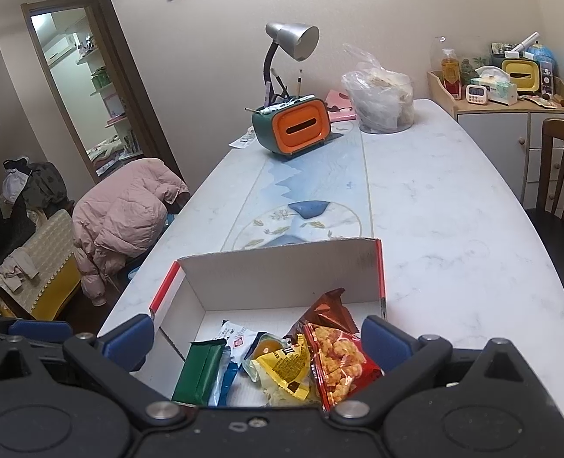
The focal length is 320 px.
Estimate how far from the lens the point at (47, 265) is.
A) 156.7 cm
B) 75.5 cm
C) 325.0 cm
A
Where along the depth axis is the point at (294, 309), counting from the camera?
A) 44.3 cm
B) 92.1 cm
A
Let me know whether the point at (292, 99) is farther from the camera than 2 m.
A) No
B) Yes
A
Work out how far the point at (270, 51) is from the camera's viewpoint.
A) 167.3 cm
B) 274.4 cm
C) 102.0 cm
C
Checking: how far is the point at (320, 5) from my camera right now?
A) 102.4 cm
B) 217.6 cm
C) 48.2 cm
A
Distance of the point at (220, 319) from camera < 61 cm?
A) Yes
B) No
A
